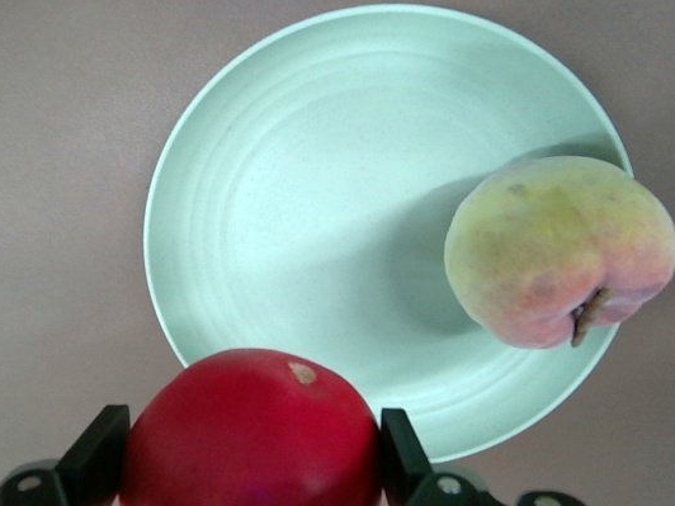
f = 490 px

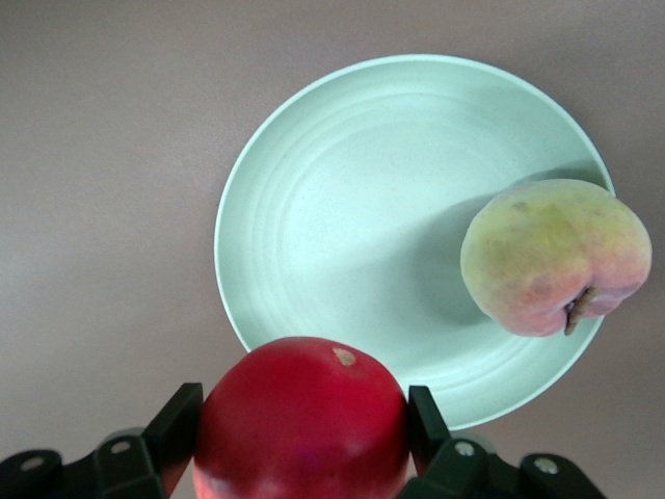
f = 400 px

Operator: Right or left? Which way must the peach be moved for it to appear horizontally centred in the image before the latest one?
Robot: Left
